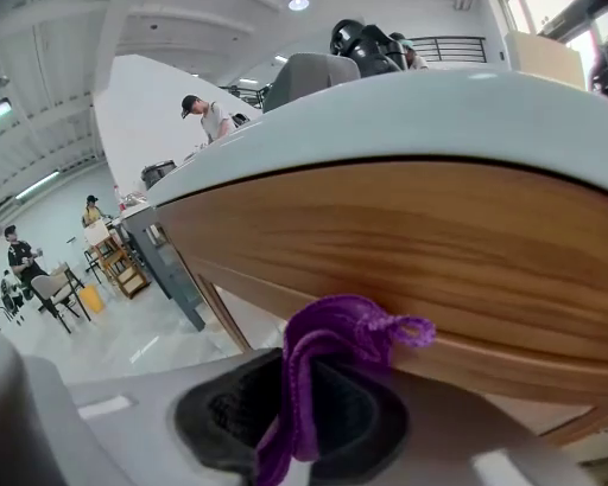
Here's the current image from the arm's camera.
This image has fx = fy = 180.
Let me know the depth of the spot at (299, 319).
Answer:
I'd estimate 10.2 centimeters.
Looking at this photo, what's the depth of the spot at (227, 302)?
Answer:
Around 29.7 centimeters.
The spot at (241, 324) is how far from the camera?
Answer:
31.8 centimeters from the camera.
how far away is the spot at (272, 240) from the spot at (227, 302)
Answer:
I'd say 23.9 centimeters.
How much further away from here is the spot at (272, 240) than the spot at (451, 242)?
Answer:
by 5.7 centimeters
